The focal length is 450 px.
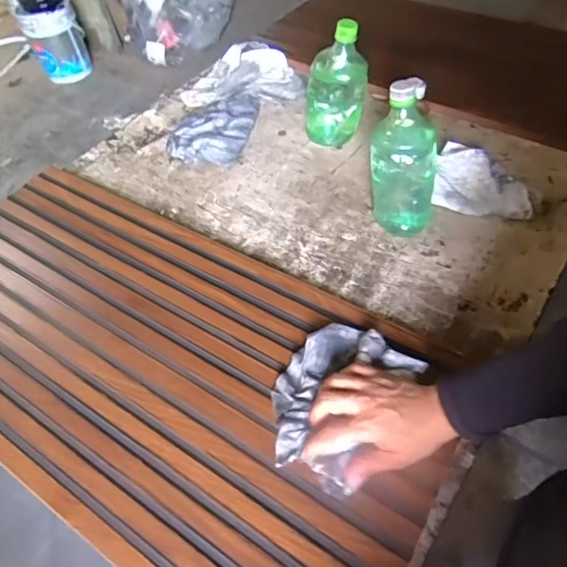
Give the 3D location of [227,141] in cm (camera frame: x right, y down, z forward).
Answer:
(-10.0, -25.3, 80.1)

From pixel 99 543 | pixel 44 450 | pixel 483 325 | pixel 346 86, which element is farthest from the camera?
pixel 346 86

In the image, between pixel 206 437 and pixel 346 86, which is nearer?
pixel 206 437

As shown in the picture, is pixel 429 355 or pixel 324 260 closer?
pixel 429 355

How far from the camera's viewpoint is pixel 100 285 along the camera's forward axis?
0.627m

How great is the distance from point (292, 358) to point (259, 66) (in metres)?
0.713

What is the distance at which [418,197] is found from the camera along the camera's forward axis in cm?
62.9

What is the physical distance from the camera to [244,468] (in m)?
0.466

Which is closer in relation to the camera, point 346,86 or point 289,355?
point 289,355

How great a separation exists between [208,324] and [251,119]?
44.6cm

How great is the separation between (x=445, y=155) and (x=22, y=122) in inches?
92.21

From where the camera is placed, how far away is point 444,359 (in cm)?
52.5

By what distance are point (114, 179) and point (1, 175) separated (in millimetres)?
1857

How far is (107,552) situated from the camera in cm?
42.9

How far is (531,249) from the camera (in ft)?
2.102

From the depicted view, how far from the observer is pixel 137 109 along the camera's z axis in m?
2.477

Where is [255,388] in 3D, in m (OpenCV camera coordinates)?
(-0.032, 0.121, 0.518)

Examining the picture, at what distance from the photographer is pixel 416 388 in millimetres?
457

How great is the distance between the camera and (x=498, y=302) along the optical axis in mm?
592

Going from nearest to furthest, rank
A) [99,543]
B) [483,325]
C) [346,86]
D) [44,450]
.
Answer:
[99,543] → [44,450] → [483,325] → [346,86]

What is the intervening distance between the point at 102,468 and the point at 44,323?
226 mm

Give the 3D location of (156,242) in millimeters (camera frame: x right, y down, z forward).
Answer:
(-189, -61, 668)

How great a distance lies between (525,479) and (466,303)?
3.072 ft
